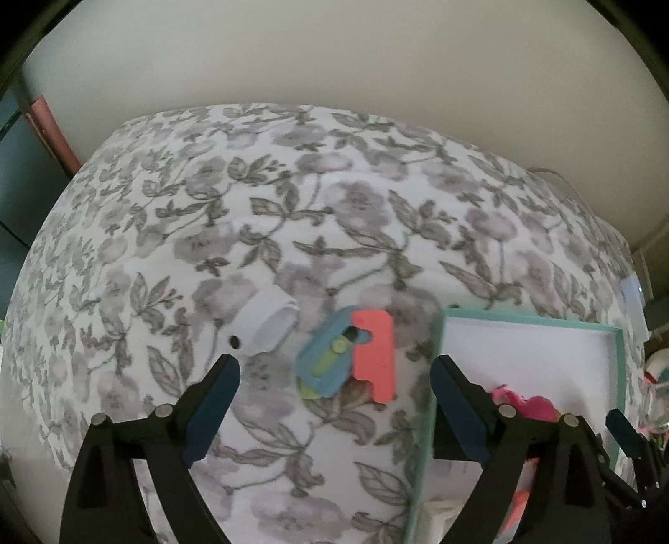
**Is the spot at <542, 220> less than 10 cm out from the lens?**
nope

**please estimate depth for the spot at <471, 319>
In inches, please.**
approx. 7.4 in

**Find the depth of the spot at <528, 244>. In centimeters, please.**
approx. 23.6 cm

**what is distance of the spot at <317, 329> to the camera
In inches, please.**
approx. 8.1 in

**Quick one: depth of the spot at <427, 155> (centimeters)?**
approx. 28.9 cm

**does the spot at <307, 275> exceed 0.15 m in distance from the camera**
yep

